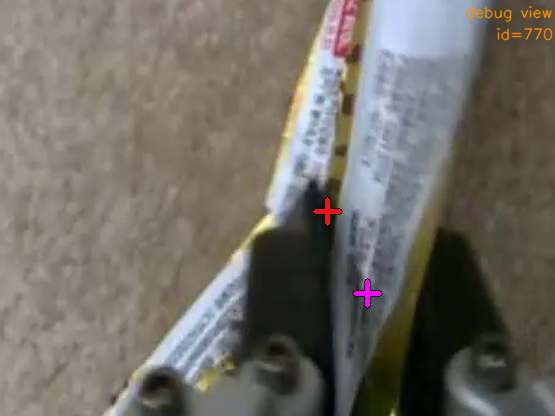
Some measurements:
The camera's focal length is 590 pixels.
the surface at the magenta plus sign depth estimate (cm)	10.6
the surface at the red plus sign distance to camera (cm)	12.0
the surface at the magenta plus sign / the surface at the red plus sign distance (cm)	1.9
